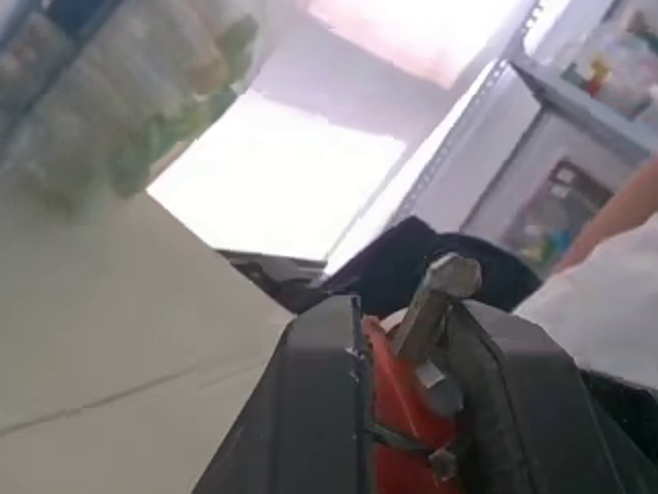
I want to know how far the spot at (x=238, y=83) is from the camera.
Around 0.655 m.
Estimate the camera's range to the spot at (x=117, y=105).
Around 0.592 m.
If I drew a straight line from the spot at (x=445, y=312) to the spot at (x=333, y=306), how long would it be?
Around 0.014 m.
Which one's further back, the spot at (x=169, y=376) or the spot at (x=554, y=318)?
The spot at (x=554, y=318).
